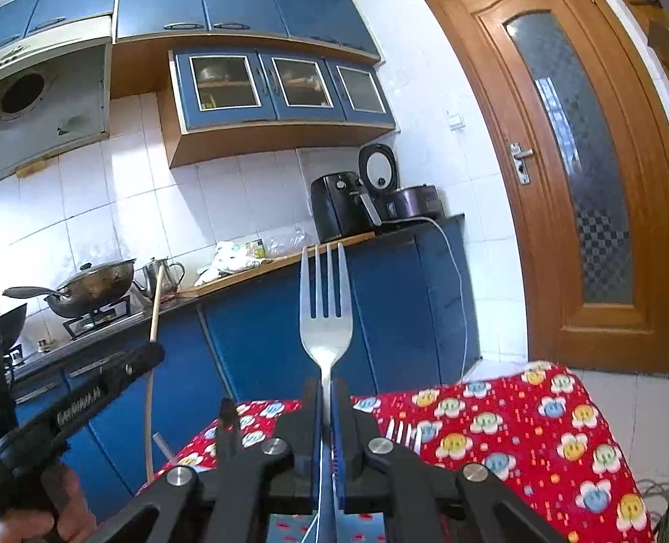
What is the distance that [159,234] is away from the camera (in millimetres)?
1070

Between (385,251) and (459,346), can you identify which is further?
(459,346)

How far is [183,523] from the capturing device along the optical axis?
44 millimetres

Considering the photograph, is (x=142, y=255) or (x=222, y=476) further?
(x=142, y=255)

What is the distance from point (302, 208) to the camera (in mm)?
1481

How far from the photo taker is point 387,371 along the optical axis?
1.053 meters

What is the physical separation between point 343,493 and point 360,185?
127.7 centimetres

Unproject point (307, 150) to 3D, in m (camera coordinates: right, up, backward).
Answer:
(-0.135, 0.634, -1.517)

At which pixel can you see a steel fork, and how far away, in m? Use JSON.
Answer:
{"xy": [326, 336], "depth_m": 0.133}

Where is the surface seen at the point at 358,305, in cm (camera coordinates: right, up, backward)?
(7.6, -10.8, -98.8)

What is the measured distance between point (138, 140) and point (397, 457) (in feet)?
4.626

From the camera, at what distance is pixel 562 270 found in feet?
3.464

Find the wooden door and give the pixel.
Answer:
(572, 175)

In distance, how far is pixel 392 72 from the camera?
1.415 metres

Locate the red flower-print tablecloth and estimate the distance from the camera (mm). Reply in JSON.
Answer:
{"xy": [547, 436], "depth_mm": 231}

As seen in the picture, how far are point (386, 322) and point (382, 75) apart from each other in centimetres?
134.6

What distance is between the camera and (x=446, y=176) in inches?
55.34

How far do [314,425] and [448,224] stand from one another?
1.398 meters

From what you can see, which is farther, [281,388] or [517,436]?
[281,388]

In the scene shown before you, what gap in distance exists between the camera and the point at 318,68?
1224mm
